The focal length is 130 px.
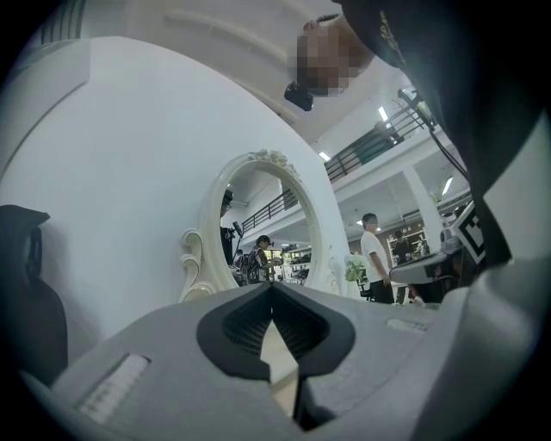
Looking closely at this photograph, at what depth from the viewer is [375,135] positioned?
7.699ft

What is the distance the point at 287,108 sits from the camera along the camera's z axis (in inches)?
131.57

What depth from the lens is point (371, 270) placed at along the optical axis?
1403 millimetres

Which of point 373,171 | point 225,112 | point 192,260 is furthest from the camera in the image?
point 373,171

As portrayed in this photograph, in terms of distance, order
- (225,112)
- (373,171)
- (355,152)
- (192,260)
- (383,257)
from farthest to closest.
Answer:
(355,152) → (373,171) → (383,257) → (225,112) → (192,260)

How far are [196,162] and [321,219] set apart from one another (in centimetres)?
61.4

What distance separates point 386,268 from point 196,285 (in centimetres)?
195.4

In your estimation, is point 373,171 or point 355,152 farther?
point 355,152

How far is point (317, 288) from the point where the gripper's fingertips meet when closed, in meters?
0.465

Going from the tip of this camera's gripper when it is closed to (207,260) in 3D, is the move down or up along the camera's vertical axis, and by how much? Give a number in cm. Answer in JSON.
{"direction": "down", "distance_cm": 4.6}

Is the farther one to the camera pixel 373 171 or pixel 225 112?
pixel 373 171

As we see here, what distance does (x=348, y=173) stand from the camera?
2.820 metres

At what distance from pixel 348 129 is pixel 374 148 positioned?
1464 millimetres

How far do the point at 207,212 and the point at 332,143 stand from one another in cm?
469.9

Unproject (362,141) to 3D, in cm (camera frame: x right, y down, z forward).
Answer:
(220.3, -196.9, 262.5)

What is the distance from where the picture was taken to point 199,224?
0.311 m

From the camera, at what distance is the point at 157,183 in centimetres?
27.5

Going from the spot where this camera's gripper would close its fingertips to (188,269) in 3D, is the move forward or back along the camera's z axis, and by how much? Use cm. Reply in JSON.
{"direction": "forward", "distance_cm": 15.2}

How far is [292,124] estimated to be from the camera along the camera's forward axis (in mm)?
3734

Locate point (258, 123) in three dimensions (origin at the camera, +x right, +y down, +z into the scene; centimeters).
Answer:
(-10.0, -60.1, 70.1)

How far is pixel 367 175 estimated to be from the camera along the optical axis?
2350 millimetres

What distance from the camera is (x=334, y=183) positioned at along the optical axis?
2945mm

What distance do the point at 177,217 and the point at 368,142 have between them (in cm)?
384.2

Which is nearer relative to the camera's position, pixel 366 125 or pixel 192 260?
pixel 192 260

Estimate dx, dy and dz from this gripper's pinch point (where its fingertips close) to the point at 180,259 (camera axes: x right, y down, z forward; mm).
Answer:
(-234, 43, 154)

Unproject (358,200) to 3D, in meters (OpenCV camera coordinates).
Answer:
(2.101, -0.484, 2.909)

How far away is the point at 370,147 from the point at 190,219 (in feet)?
12.055
